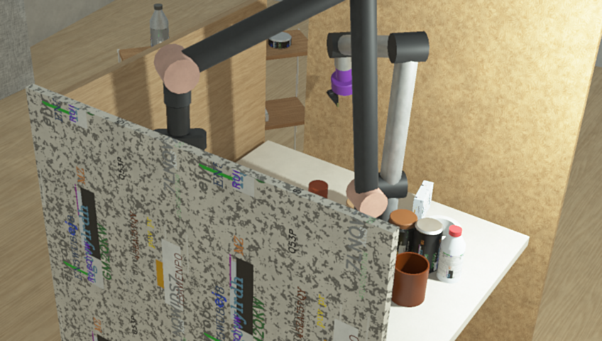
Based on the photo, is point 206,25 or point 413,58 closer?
point 413,58

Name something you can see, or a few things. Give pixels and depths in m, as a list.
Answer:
- can (428, 240): 2.056 m
- bottle (451, 256): 2.043 m

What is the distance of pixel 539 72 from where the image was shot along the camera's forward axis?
2.283 meters

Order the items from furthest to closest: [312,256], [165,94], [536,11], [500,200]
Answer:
[500,200] > [536,11] > [165,94] > [312,256]

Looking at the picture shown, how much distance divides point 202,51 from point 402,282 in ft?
2.262

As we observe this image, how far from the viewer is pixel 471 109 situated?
244.2cm

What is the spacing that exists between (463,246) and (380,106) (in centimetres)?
68.7

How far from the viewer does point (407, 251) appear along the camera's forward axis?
2.131m

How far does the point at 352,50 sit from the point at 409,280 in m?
0.524

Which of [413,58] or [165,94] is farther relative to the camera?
[413,58]

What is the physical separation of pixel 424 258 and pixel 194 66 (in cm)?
70.7

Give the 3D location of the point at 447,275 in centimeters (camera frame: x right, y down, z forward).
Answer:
(33.9, 24.4, 207.4)

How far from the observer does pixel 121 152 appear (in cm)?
168.9

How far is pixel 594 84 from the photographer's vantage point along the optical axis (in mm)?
5072

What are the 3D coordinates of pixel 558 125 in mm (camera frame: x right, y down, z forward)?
(666, -117, 2317)

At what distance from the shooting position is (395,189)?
85.19 inches

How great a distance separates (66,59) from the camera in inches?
201.09

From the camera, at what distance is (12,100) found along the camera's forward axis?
466.3 centimetres
